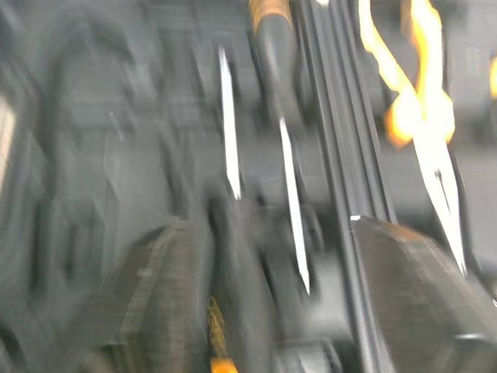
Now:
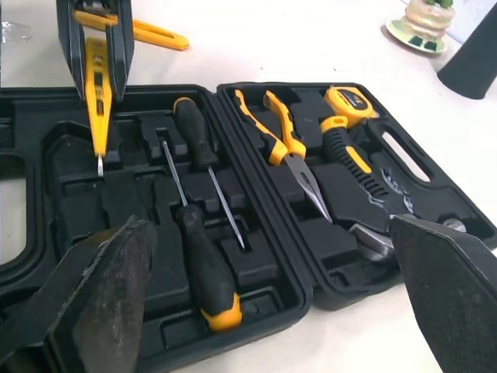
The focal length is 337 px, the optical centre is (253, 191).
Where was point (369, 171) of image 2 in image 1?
out of view
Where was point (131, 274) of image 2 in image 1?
on the gripper
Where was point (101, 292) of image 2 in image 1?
on the gripper
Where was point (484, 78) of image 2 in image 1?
out of view
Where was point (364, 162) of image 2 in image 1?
out of view
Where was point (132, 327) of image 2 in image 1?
on the gripper
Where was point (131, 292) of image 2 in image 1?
on the gripper
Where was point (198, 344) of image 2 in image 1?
out of view
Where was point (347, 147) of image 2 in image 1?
out of view
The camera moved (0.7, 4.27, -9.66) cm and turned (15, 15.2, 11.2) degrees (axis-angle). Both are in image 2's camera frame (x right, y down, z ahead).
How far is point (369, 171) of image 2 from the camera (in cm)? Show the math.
Match in image 1: out of view, so can't triangulate
Estimated depth ~ 29.2 cm
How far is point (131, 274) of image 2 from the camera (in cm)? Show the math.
Match in image 1: it moves with the camera, so can't triangulate
Estimated depth ~ 7.9 cm
